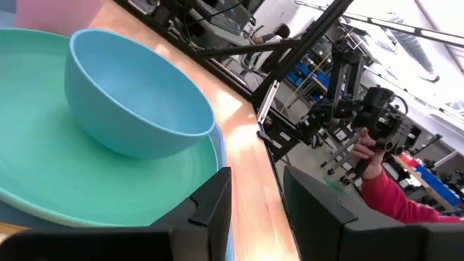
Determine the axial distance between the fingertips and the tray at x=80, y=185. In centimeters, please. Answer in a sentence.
Counting only the direction the gripper points, the tray at x=80, y=185 is ahead of the jaw tips by 6.9 cm.
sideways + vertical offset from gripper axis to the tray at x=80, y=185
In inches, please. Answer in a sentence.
The in-plane displacement from the gripper axis to the tray at x=80, y=185 amounts to 5.4 in left and 2.0 in down.
